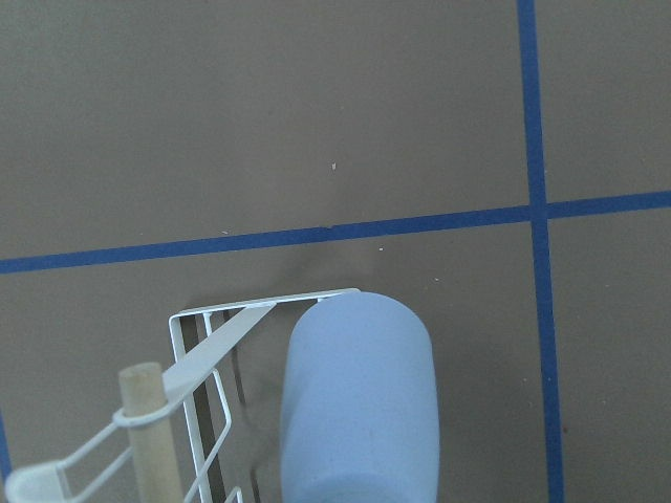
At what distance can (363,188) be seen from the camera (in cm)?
31.8

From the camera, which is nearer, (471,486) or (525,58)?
(525,58)

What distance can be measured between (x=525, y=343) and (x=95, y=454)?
1.050 feet

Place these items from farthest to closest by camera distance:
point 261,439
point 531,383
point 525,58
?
point 261,439
point 531,383
point 525,58

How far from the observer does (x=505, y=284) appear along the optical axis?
12.40 inches

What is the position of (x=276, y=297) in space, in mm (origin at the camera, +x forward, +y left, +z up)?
(332, 40, -30)

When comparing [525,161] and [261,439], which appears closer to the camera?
[525,161]

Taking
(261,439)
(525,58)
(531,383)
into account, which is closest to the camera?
(525,58)

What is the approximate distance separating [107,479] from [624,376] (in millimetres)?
372

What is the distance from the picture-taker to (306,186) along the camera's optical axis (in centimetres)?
32.3

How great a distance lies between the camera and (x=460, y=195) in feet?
1.023

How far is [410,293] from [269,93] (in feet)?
0.527

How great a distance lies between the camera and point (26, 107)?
0.339 metres

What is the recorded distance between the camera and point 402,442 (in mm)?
172

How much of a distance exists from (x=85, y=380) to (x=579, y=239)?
356 mm

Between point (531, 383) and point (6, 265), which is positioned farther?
point (6, 265)

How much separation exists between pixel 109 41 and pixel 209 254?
15.8 centimetres

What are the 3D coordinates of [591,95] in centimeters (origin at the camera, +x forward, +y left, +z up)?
(29.6, -15.6, 9.6)

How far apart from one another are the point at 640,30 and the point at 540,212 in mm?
121

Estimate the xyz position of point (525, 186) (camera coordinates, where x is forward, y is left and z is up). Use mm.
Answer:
(307, -120, 43)

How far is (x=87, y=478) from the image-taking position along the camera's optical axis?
1.202ft

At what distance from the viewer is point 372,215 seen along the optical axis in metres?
0.320

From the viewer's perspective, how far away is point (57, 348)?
0.357 meters
